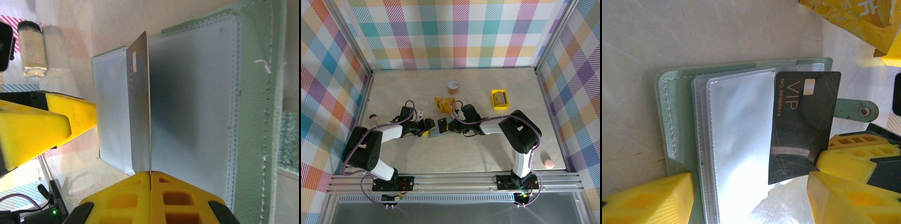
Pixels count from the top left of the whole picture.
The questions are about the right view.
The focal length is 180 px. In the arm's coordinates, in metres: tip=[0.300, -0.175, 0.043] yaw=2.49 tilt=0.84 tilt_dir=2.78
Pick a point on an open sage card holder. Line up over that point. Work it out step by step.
Open sage card holder: pixel (672, 121)
Spot straight below the gripper: (732, 172)
Error right in the image ≈ -0.026 m
Error up in the image ≈ 0.034 m
Image right, in the arm's axes = (cos(yaw), sin(yaw)) = (cos(2.49), sin(2.49)) = (-0.795, 0.606)
Image up, in the arm's axes = (-sin(yaw), cos(yaw)) = (-0.606, -0.795)
Move = error right × image right + error up × image up = -0.026 × (-0.795, 0.606) + 0.034 × (-0.606, -0.795) = (0.000, -0.043) m
Target = tip + move = (0.300, -0.175) + (0.000, -0.043) = (0.300, -0.218) m
Length of the move = √(0.000² + (-0.043)²) = 0.043 m
Lined up before the move (within 0.02 m)? 0.043 ≥ 0.02, so no
